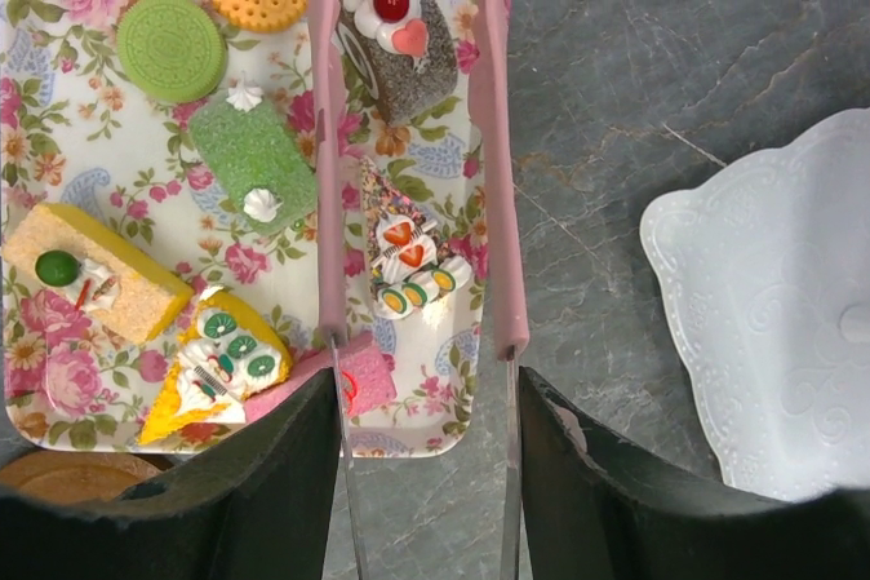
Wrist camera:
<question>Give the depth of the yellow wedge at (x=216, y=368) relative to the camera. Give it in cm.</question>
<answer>23.1</answer>
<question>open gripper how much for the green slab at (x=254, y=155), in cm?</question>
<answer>3.5</answer>
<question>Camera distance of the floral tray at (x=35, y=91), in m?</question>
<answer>0.239</answer>
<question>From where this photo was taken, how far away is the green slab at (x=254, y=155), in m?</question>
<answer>0.214</answer>
